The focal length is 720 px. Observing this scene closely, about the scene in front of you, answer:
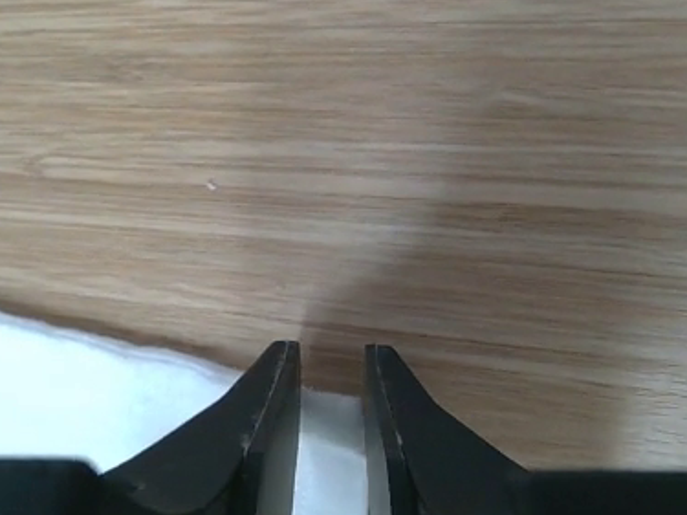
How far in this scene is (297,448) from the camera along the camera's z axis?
147 millimetres

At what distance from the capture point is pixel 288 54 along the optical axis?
0.498ft

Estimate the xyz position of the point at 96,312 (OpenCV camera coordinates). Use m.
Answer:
(-0.061, 0.014, 0.176)

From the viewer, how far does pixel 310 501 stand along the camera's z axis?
164 mm

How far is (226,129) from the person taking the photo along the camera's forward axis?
158mm

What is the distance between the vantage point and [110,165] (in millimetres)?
169

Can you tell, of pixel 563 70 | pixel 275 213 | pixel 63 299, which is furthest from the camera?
pixel 63 299

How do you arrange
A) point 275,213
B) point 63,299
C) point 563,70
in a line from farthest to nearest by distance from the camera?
point 63,299
point 275,213
point 563,70

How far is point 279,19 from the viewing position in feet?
0.496

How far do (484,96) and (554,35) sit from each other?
0.66 inches

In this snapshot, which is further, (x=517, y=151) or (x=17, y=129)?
(x=17, y=129)

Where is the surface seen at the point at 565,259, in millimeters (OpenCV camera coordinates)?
(43, 0, 140)

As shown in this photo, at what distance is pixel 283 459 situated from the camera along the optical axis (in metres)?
0.111

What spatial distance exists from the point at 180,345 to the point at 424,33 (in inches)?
3.51

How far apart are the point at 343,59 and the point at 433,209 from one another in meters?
0.036

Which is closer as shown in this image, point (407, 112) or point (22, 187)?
point (407, 112)

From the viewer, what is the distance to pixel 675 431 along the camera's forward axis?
0.452 ft

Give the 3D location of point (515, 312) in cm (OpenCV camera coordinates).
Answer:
(3.5, 1.1, 14.4)

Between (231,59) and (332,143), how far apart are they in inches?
1.15

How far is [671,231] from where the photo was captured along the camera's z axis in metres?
0.133

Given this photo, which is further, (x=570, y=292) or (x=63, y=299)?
(x=63, y=299)

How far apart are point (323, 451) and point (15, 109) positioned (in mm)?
111

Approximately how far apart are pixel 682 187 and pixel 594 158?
17mm
